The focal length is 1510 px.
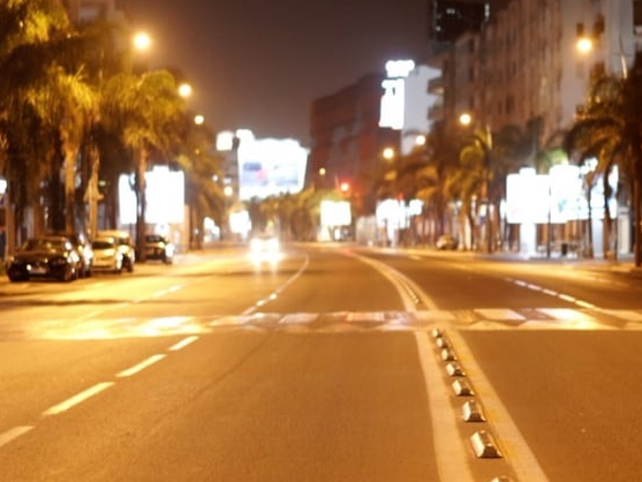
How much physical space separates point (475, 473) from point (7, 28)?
135ft

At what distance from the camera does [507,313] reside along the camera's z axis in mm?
29245

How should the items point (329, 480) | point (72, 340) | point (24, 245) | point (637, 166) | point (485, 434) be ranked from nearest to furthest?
point (329, 480) < point (485, 434) < point (72, 340) < point (24, 245) < point (637, 166)

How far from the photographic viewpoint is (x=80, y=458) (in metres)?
10.6

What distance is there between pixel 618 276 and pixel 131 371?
4360cm

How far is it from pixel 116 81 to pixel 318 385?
52396 millimetres

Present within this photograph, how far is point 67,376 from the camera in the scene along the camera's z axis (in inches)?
670

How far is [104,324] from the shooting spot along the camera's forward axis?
1080 inches

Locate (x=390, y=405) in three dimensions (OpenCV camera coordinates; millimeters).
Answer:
(633, 1503, 13802)

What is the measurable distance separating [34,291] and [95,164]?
2587 centimetres

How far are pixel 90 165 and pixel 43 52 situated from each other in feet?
73.3

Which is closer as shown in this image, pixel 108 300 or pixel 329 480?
pixel 329 480

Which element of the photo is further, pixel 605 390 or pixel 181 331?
pixel 181 331

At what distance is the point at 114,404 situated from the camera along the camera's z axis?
14.1 meters

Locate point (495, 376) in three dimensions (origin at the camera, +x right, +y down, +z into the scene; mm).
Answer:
(1904, 1482, 16489)

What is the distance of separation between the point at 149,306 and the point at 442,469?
24.9 m

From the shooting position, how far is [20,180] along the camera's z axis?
57031mm

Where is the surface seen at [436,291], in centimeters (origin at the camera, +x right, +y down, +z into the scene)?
(303, 132, 3974)

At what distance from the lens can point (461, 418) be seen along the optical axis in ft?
41.9

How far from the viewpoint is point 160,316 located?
97.1 ft

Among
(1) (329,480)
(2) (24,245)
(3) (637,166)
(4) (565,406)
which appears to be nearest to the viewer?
(1) (329,480)

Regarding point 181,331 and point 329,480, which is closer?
point 329,480

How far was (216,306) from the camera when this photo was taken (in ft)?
109
